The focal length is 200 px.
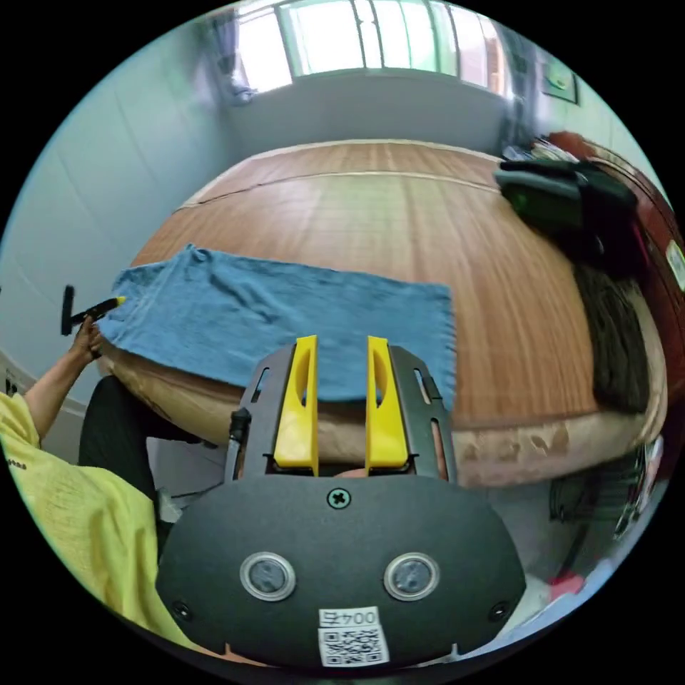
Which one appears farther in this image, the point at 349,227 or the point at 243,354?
the point at 349,227

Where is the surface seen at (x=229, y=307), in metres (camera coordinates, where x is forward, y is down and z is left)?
(0.343, -0.074, 0.209)

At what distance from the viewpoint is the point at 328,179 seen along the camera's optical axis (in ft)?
1.784

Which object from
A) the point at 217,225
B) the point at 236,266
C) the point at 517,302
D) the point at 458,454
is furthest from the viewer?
the point at 217,225

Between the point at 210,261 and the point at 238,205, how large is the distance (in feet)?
1.073

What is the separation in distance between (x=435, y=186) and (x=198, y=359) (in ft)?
2.633

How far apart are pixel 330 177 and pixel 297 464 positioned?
796 millimetres

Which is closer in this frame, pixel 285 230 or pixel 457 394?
pixel 457 394

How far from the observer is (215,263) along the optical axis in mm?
393

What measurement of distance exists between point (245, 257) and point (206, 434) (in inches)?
14.65

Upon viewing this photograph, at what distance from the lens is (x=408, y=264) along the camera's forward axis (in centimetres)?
34.8

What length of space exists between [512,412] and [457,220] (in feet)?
1.509

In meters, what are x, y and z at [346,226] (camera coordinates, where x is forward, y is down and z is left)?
(0.412, -0.273, -0.015)

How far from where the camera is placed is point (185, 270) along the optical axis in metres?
0.421

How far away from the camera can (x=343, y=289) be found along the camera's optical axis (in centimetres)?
32.9

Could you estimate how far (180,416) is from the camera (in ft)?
1.024

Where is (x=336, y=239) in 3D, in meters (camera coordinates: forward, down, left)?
(0.395, -0.228, 0.007)

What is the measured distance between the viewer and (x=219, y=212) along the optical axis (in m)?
0.550

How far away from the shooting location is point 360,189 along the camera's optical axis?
1.606 ft

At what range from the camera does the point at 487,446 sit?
207 mm

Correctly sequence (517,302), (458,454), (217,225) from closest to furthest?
(458,454)
(517,302)
(217,225)

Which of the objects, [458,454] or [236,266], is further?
[236,266]

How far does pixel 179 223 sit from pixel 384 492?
1.059m
